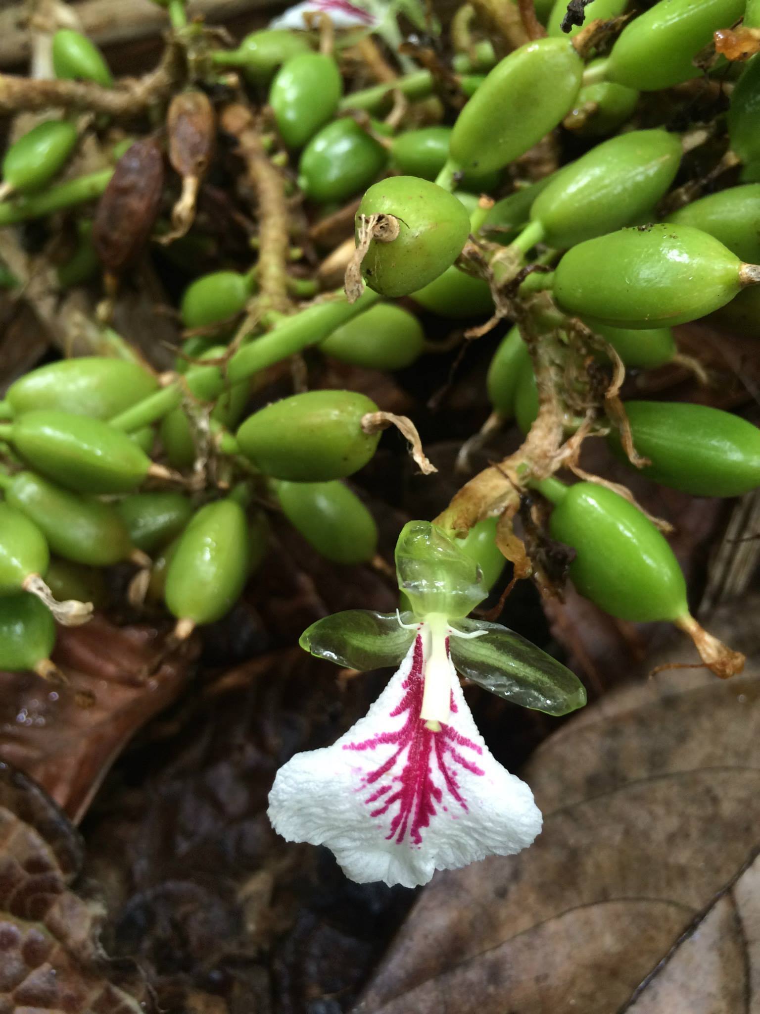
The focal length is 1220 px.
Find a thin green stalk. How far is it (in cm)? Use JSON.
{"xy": [246, 359], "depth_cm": 10.8}
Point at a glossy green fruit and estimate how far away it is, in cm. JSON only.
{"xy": [646, 277], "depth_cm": 8.8}
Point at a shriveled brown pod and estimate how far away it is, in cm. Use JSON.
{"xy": [129, 208], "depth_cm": 12.4}
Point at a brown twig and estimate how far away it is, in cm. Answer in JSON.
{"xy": [267, 207], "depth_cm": 12.4}
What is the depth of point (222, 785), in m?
0.116
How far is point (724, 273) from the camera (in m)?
0.087
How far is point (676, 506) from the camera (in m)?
0.118
